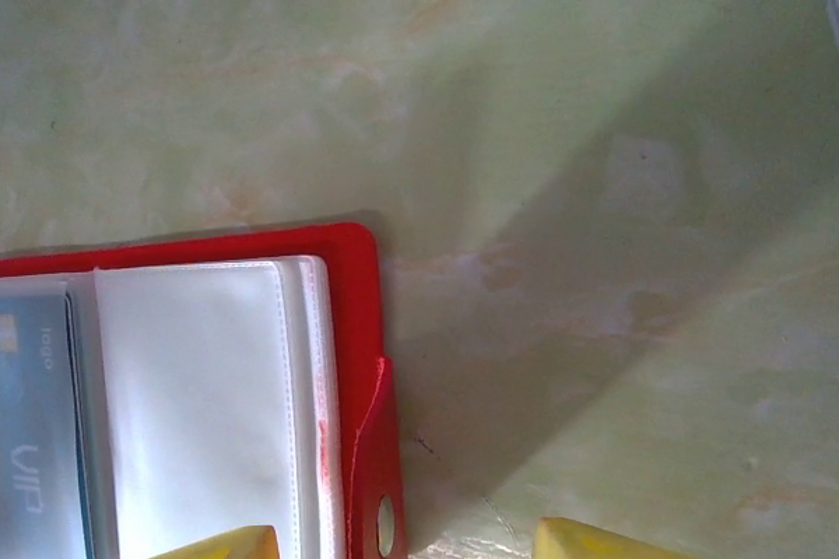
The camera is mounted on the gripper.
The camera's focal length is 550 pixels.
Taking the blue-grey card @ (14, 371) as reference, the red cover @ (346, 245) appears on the right side in the photo.
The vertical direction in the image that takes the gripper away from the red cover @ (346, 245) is down.
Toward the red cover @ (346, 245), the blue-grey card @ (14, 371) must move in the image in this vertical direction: up.
